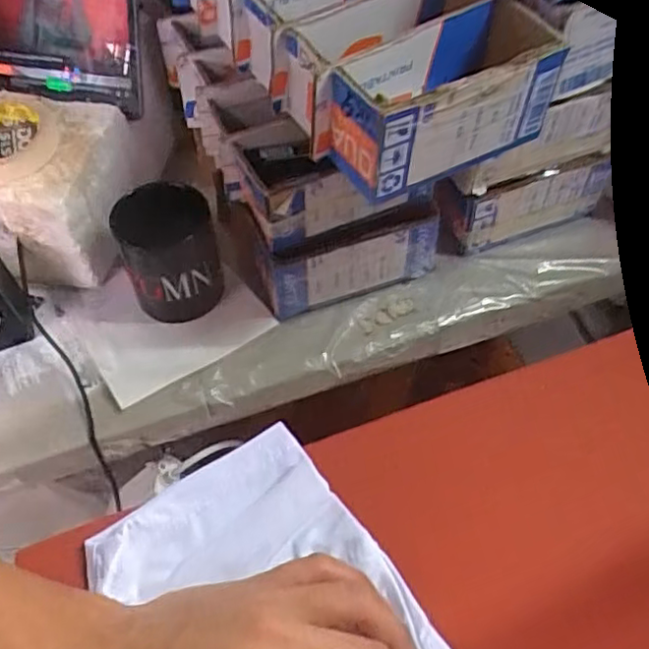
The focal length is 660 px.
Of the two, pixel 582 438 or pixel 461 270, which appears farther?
pixel 461 270

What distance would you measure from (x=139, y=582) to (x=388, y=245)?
1.115 feet

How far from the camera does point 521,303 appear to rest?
619 mm

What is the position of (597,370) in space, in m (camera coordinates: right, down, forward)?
(0.166, 0.028, 0.402)

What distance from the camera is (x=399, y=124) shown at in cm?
39.8

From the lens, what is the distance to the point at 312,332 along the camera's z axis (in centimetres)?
58.3

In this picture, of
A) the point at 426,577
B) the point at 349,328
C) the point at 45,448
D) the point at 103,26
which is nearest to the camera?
the point at 426,577

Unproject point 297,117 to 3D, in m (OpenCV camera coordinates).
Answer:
(-0.021, -0.163, 0.521)

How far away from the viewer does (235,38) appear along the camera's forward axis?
50.9cm

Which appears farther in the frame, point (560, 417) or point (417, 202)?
point (417, 202)

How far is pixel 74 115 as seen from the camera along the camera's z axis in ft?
1.961

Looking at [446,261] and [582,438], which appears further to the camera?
[446,261]

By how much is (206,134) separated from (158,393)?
233 mm

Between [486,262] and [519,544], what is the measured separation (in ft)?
1.147

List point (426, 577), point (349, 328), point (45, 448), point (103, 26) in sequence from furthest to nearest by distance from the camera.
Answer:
point (103, 26), point (349, 328), point (45, 448), point (426, 577)

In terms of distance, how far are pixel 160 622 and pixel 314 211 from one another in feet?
1.069

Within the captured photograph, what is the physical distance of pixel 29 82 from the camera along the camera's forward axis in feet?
2.058

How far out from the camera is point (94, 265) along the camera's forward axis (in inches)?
23.95

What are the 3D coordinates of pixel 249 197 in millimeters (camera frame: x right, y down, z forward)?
(-63, -107, 556)

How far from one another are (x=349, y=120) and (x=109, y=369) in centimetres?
29.8

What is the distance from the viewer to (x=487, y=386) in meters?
0.393

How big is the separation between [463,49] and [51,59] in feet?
1.244

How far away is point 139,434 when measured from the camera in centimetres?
54.2
